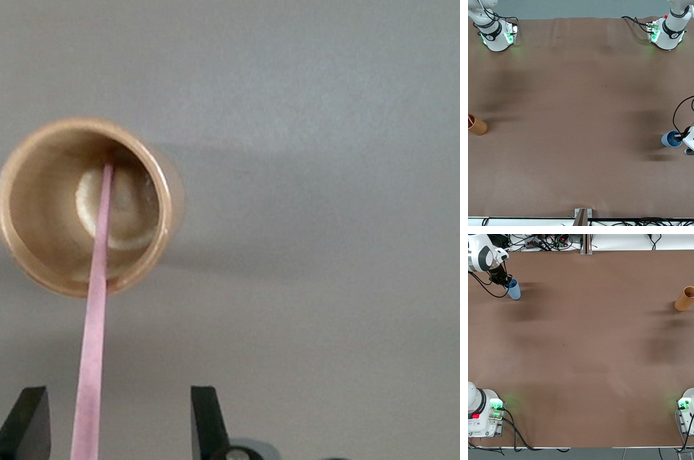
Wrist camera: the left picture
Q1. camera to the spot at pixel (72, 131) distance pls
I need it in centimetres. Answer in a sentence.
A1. Along the camera's viewing axis, the spot at pixel (72, 131) is 24.1cm out.

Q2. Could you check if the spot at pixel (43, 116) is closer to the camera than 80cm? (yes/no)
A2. yes

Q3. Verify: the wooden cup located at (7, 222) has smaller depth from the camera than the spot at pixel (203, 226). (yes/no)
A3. yes

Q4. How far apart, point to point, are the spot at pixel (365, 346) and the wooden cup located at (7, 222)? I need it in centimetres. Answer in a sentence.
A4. The spot at pixel (365, 346) and the wooden cup located at (7, 222) are 24.8cm apart.

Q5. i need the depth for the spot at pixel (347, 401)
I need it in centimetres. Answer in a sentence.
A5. In this image, the depth of the spot at pixel (347, 401) is roughly 37.3cm.

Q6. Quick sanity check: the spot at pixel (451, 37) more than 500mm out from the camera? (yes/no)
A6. no

